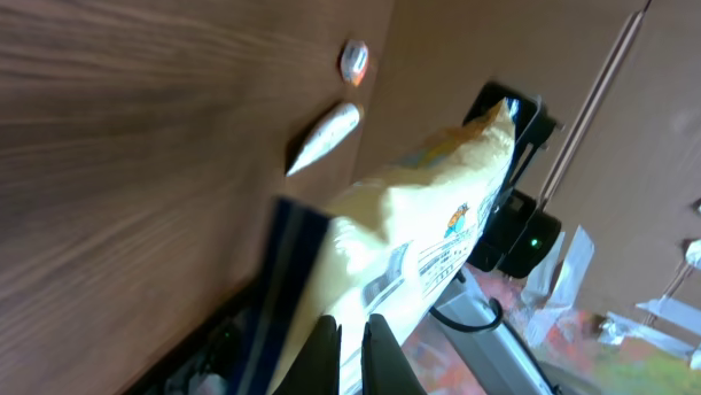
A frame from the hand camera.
**Please estimate how far the point at 122,322 lies from the point at 40,295.
Options: 5.0 centimeters | 9.7 centimeters**
9.7 centimeters

**For this image, determine the depth of the point at 31,23.
Options: 20.2 centimeters | 33.3 centimeters | 54.8 centimeters**
20.2 centimeters

**Is the point at 135,190 less than 20 centimeters away from where the picture was taken?
Options: Yes | No**
No

**How far is the point at 0,385 from me, looking through this camera?
Options: 25.3 centimeters | 16.9 centimeters | 11.3 centimeters**
25.3 centimeters

**Not the pixel distance, the real one: how far is the point at 0,385 from the point at 597,48?
Options: 45.6 centimeters | 21.7 centimeters | 95.9 centimeters**
95.9 centimeters

**Say the depth of the point at 597,48.
Options: 72.6 centimeters | 131.0 centimeters**
72.6 centimeters

**Work out which of the point at 40,295 and the point at 122,322 is closer to the camera.
Options: the point at 122,322 | the point at 40,295**
the point at 40,295

